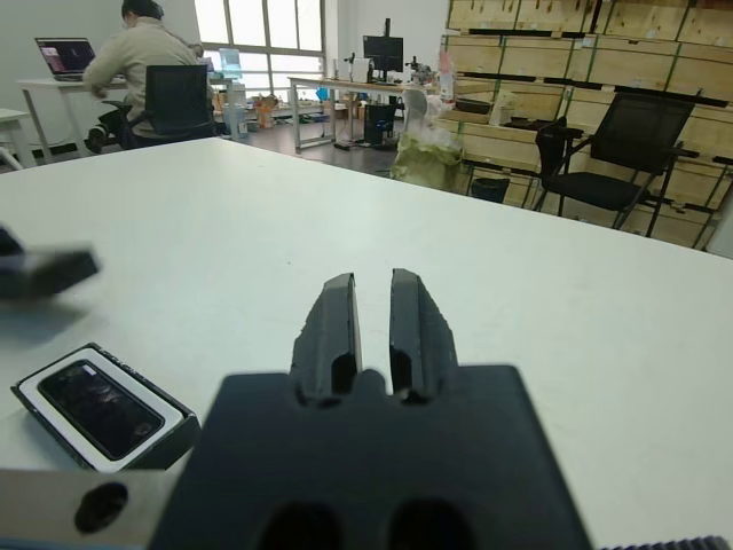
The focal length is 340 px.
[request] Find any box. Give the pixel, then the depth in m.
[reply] (101, 403), 0.19 m
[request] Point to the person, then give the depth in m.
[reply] (139, 59), 1.77 m
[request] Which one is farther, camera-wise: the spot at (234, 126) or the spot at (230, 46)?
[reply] spot at (230, 46)
